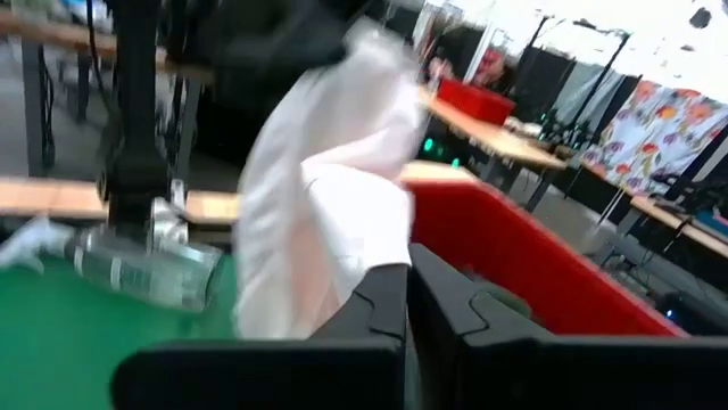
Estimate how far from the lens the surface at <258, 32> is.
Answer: 15.9 cm.
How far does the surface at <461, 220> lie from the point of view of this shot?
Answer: 71.5 cm.
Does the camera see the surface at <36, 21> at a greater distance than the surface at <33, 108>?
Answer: No.
